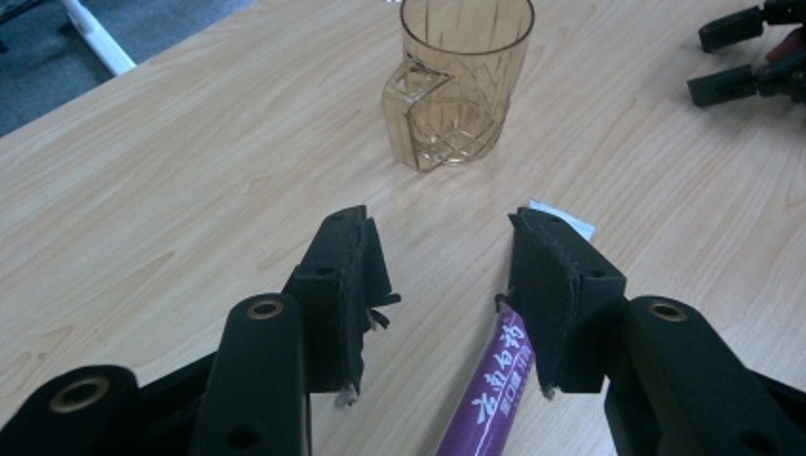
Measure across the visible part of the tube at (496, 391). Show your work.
True size ≈ 2.5 cm
Edge pixels: (471, 380), (520, 401)
Size in the image = sqrt((520 - 471)^2 + (401 - 380)^2) = 53 px
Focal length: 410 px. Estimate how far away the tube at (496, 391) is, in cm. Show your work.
Distance from the camera = focal length * true size / size in the image = 410 * 2.5 / 53 = 19.3 cm
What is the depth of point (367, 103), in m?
0.34
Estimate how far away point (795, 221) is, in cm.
27.6
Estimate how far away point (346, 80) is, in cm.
35.5
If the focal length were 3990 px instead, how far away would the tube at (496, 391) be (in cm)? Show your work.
Distance from the camera = focal length * true size / size in the image = 3990 * 2.5 / 53 = 188.2 cm
